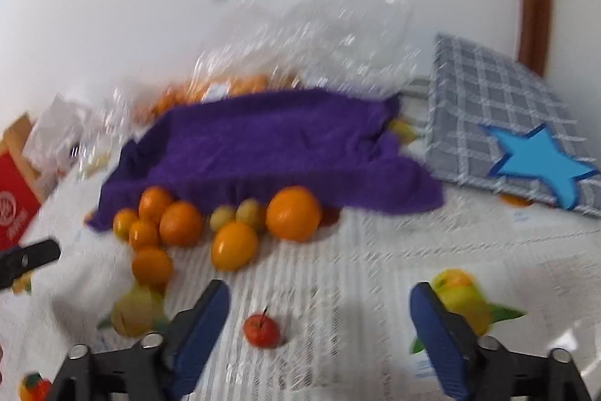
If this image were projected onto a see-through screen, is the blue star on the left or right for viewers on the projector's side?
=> right
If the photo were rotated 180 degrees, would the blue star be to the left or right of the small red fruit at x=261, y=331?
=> left
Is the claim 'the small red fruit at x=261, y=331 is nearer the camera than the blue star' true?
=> yes
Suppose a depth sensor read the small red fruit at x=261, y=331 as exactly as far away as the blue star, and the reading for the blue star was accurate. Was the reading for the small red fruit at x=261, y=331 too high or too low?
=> too high
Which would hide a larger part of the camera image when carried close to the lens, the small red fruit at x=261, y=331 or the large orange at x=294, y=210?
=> the large orange
